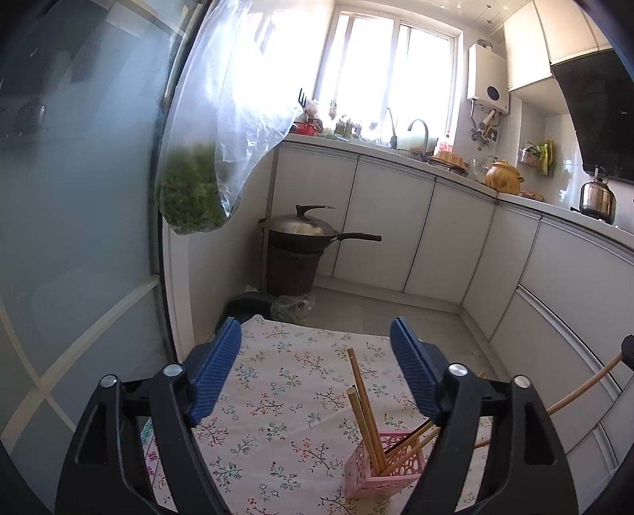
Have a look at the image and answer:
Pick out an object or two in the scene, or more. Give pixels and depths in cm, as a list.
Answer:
- floral tablecloth [277,396]: 37.8 cm

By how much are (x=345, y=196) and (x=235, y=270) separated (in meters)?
0.62

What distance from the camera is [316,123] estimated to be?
1550mm

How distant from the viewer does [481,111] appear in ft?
4.18

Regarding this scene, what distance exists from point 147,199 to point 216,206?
0.16 metres

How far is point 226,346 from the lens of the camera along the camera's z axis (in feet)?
0.31

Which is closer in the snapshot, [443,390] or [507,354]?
[443,390]

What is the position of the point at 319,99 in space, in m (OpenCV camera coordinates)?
(0.018, -1.215, 1.571)

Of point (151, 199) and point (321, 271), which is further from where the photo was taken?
point (321, 271)

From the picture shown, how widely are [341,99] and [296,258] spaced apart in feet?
4.45

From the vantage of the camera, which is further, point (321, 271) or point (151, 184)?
point (321, 271)

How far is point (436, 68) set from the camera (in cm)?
135.6

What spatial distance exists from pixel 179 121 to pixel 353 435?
0.50m

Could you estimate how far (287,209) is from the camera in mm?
1200

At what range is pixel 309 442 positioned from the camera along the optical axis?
300 mm

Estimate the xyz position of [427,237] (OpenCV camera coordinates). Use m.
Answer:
(0.570, -0.112, 1.176)

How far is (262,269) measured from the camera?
0.96 metres

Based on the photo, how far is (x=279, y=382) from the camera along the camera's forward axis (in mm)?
407
